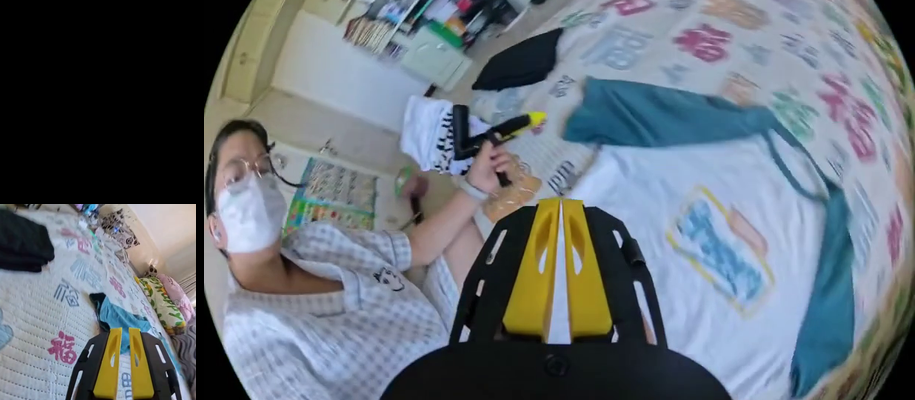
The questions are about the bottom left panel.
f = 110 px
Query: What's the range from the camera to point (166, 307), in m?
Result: Around 1.088 m
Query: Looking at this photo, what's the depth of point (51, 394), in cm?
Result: Around 11.8 cm
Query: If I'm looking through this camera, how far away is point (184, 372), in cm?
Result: Around 70.6 cm
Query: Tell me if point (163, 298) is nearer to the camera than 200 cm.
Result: Yes
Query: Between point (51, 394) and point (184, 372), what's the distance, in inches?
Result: Around 47.1 in
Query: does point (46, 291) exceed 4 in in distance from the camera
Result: Yes
